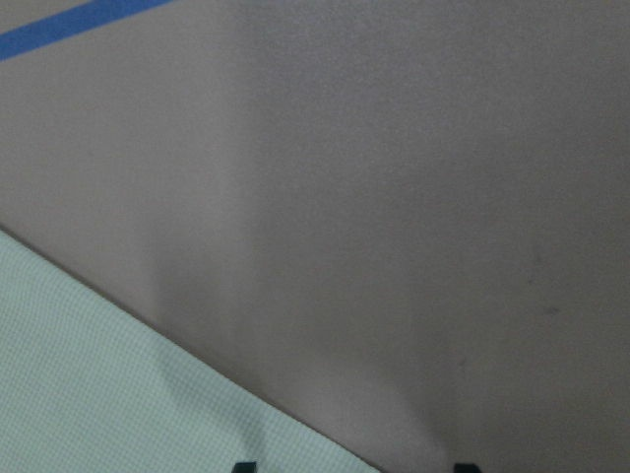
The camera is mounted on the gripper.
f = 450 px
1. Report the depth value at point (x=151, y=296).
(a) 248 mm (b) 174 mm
b
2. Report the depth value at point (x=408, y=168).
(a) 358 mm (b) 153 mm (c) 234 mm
b
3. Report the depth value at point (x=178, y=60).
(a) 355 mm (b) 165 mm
b
